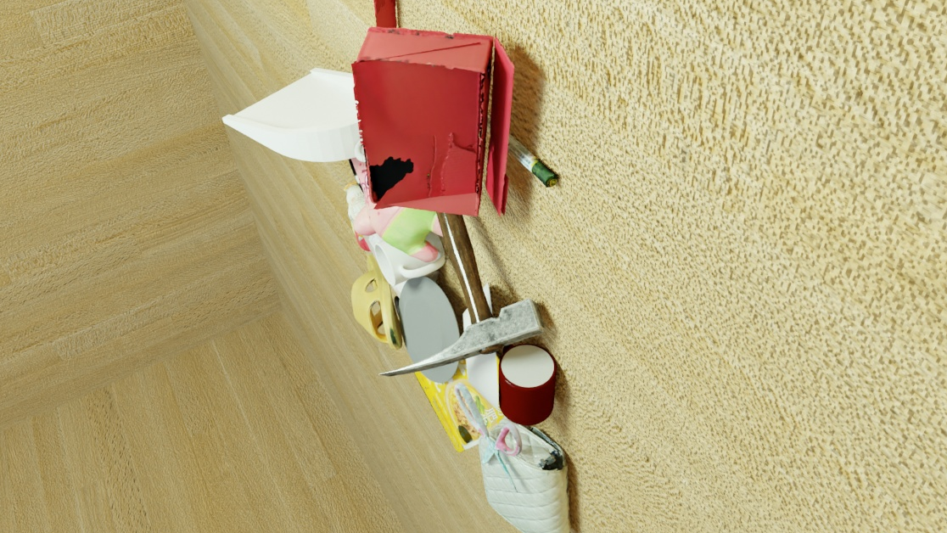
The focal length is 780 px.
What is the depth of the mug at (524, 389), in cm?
102.6
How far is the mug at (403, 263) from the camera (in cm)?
122.9
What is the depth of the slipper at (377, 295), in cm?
141.8
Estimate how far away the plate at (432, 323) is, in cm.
126.2
